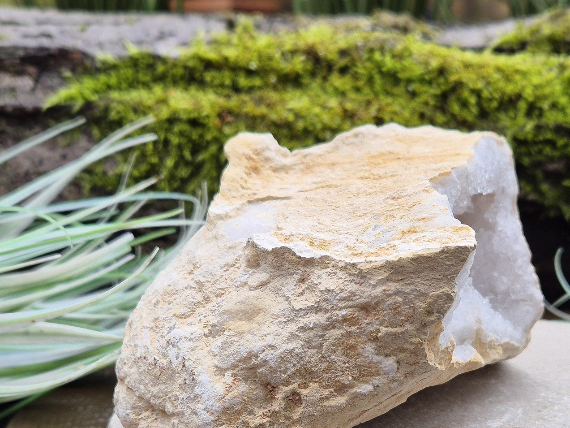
Is point (x=245, y=408) nearer to the camera than point (x=526, y=409), or the other way round?
[a] point (x=245, y=408)
[b] point (x=526, y=409)
-> [a]
I'm wondering how far the broken geode half located at (x=325, y=296) is from point (x=526, y=409).
[a] 3.1cm
[b] 9.0cm
[c] 15.3cm
[d] 5.3cm
-> [b]
How far from the camera would you say the broken geode half is?
[a] 70.2cm
[b] 24.0cm
[c] 41.0cm
[d] 14.0cm
-> [b]
If I'm looking through this camera, how far away is point (x=262, y=357)?
[a] 24.2cm
[b] 46.1cm
-> [a]
What depth does the camera see point (x=241, y=283) at?
[a] 25.3cm
[b] 47.7cm
-> [a]
